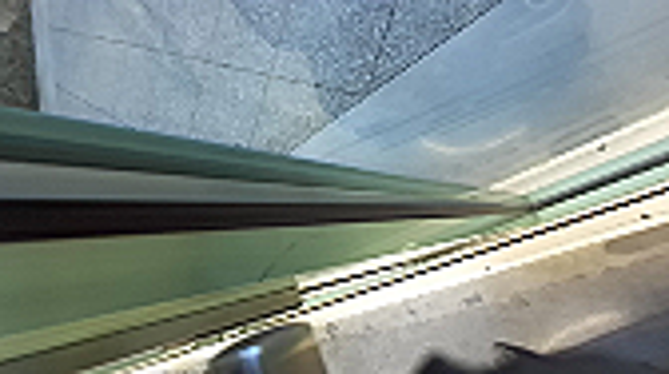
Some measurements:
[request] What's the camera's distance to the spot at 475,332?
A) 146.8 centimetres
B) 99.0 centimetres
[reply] B
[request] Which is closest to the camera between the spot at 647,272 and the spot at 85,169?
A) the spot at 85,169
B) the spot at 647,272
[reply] A
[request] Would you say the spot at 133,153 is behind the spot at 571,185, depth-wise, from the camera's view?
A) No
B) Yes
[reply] A
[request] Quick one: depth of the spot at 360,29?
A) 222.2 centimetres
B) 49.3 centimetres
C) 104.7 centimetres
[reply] C
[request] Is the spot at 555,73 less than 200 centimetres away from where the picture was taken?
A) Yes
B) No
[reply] A
